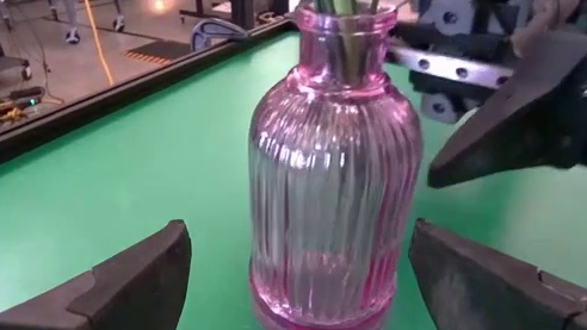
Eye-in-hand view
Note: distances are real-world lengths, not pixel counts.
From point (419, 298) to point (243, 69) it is 34.5 cm.
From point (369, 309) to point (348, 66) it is 9.2 cm.
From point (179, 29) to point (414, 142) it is 411.9 cm.
